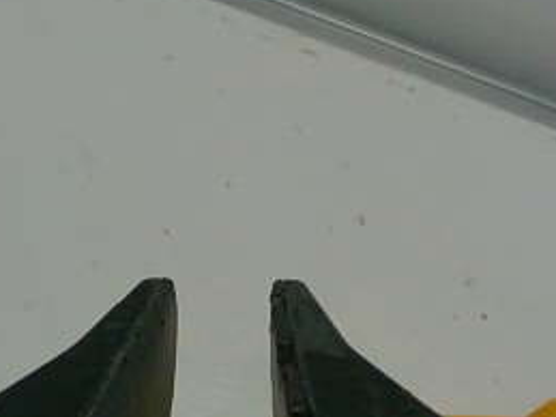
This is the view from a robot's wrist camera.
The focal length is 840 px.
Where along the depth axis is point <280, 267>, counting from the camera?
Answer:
520 mm.
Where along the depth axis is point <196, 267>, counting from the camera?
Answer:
497 mm.
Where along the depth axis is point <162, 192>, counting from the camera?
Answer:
517 mm.
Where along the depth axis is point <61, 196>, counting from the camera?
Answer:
488 mm.
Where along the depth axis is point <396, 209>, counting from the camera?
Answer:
584 mm.
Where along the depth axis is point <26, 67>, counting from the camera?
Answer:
529 mm.
